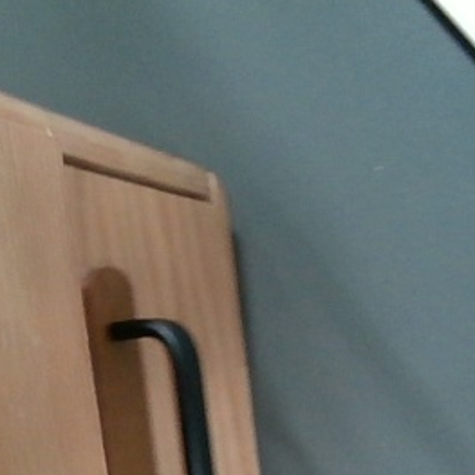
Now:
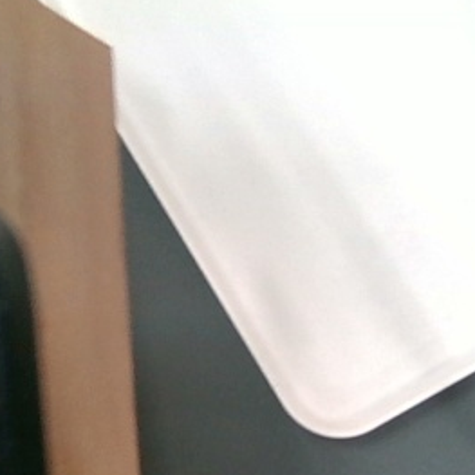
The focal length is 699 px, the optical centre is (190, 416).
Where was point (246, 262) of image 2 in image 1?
out of view
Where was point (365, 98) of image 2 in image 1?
out of view
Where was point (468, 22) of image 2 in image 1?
out of view
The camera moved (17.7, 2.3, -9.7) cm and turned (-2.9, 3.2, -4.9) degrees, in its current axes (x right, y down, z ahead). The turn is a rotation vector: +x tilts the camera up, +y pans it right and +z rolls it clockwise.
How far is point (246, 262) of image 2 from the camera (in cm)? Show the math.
Same point in image 1: out of view, so can't triangulate
Depth ≈ 38.6 cm
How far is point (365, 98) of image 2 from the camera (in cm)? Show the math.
Same point in image 1: out of view, so can't triangulate
Depth ≈ 34.6 cm
